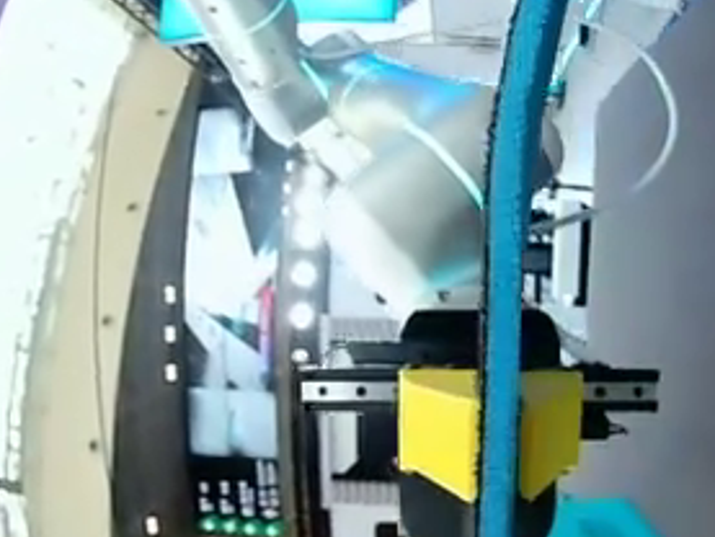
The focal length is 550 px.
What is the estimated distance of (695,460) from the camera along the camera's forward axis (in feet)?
1.447

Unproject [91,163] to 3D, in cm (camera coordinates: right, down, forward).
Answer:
(-288.1, -122.7, 532.1)

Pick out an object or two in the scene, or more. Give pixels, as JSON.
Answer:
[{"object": "insole", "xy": [507, 140]}]

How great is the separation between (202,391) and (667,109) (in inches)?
258.63

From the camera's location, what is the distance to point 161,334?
19.621 ft

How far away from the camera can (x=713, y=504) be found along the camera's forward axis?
388 mm

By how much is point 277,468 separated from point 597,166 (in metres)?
6.286

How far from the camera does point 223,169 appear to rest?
6.704m

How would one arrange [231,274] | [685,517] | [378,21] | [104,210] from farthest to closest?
1. [231,274]
2. [104,210]
3. [378,21]
4. [685,517]

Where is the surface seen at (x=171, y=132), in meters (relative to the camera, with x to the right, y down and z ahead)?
(-2.136, -1.578, 5.829)

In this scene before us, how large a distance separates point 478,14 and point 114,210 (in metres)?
3.977

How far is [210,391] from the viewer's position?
6517mm

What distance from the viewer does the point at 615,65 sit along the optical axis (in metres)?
3.063

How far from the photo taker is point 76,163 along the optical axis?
5.088 m

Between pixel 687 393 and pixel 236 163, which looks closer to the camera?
pixel 687 393

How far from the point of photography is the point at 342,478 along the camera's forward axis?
656.6cm

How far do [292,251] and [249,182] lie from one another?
3.441ft

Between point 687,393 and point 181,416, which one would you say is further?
point 181,416
